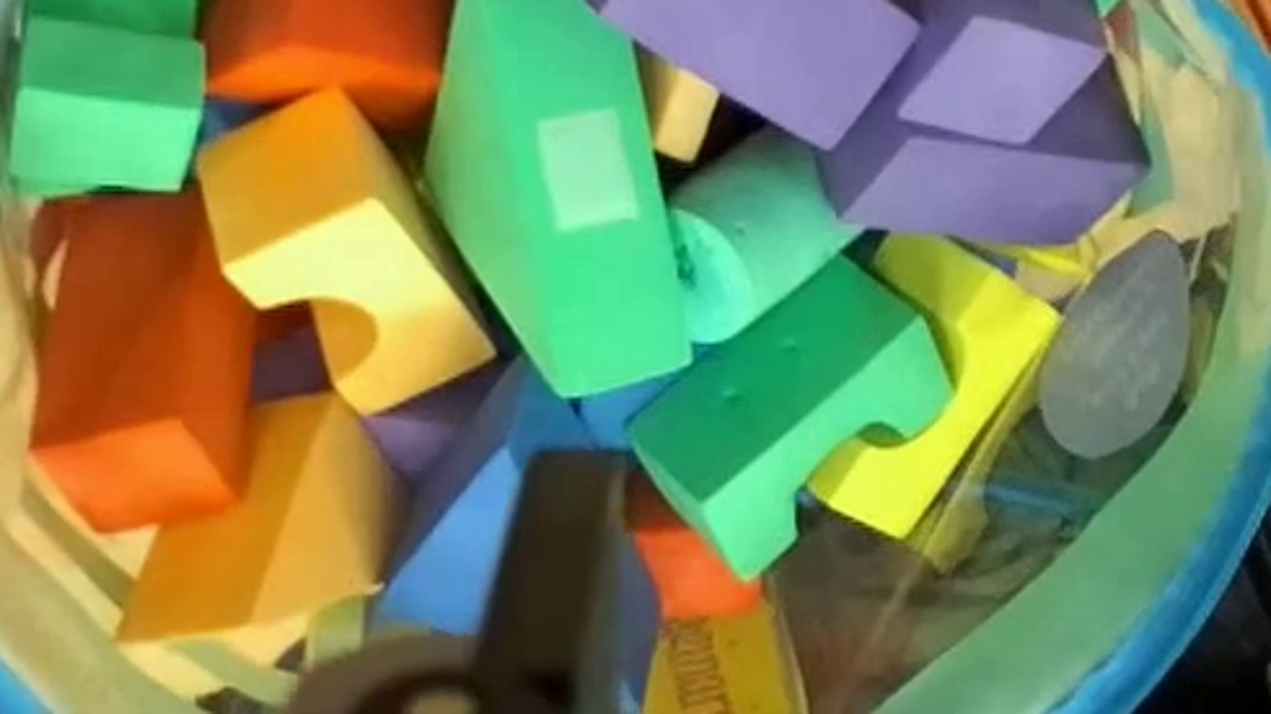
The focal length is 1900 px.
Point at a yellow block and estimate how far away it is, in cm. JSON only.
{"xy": [317, 218], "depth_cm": 41.5}
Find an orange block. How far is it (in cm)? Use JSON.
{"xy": [143, 347], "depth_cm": 43.7}
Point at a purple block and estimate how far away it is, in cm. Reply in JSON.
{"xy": [744, 6], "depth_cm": 40.2}
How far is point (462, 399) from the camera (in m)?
0.47
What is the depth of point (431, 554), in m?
0.45
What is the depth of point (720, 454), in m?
0.47
